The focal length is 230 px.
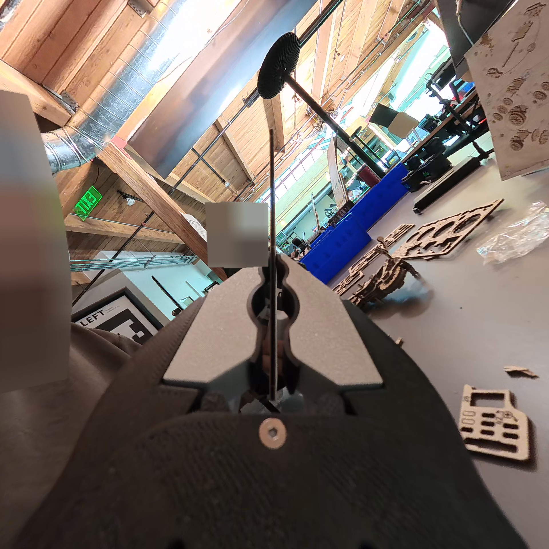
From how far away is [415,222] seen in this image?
1.604 ft

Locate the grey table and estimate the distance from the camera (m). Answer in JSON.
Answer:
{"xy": [445, 326], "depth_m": 0.191}

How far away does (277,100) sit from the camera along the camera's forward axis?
4.479 meters

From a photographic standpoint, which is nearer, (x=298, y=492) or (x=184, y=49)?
(x=298, y=492)

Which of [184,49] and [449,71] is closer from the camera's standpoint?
[449,71]

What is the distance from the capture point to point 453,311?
0.648 feet

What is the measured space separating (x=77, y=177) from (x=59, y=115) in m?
0.533

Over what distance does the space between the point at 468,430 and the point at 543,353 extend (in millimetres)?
57

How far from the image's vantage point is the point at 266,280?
4.86 inches

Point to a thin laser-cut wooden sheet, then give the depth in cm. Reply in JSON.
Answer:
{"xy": [272, 193], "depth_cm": 15.4}

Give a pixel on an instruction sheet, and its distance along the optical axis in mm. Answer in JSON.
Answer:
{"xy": [510, 89], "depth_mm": 257}

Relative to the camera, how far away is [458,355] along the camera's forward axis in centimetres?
16.1

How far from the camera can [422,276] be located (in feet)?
0.941

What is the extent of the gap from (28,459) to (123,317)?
27.02 inches

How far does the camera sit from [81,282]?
4039 mm

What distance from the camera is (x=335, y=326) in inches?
3.22

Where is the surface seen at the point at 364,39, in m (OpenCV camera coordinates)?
(1.867, -4.892, 4.797)

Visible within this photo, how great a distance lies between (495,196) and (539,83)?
0.115 m

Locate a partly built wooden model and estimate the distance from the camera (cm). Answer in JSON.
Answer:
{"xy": [383, 279], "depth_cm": 27.1}

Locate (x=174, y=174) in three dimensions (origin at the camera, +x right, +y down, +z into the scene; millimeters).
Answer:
(-1699, -1699, 3926)

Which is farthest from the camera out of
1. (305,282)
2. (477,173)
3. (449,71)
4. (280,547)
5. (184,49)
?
(184,49)
